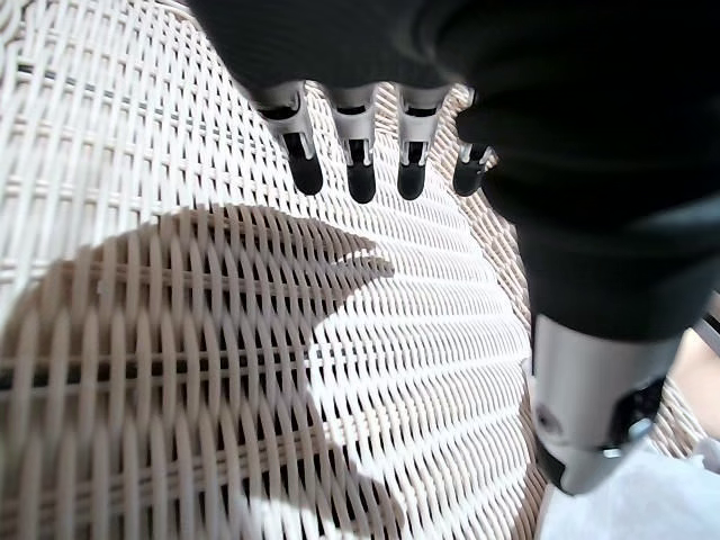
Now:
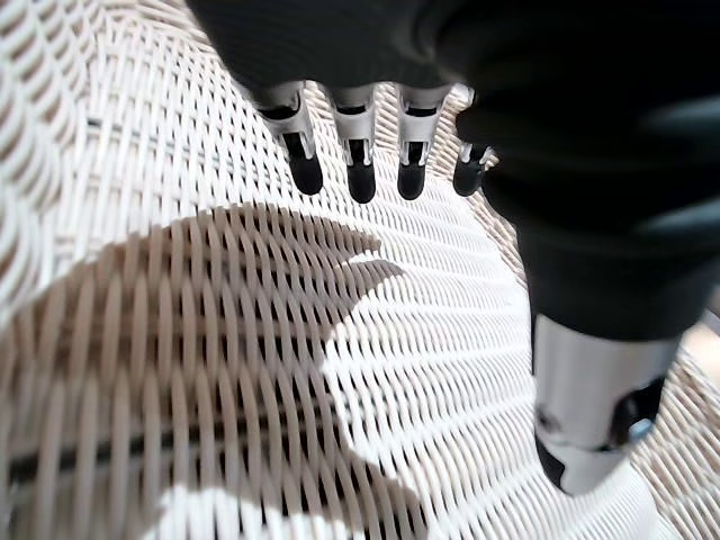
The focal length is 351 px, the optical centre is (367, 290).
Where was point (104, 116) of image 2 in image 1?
[37, 61]
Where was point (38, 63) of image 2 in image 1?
out of view
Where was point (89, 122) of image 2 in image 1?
[20, 66]
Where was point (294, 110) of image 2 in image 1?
on the gripper
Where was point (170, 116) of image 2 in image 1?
[110, 63]
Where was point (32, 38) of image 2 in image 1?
out of view
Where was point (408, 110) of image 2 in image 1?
on the gripper
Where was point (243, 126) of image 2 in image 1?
[193, 79]
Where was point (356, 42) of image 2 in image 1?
on the gripper
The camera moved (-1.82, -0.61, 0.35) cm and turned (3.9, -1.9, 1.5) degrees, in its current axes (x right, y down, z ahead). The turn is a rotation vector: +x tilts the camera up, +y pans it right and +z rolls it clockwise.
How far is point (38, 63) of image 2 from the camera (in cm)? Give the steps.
In image 1: out of view, so can't triangulate
Depth by eye ≈ 9.2 cm
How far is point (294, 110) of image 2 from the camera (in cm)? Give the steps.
In image 1: it moves with the camera, so can't triangulate
Depth by eye ≈ 10.5 cm
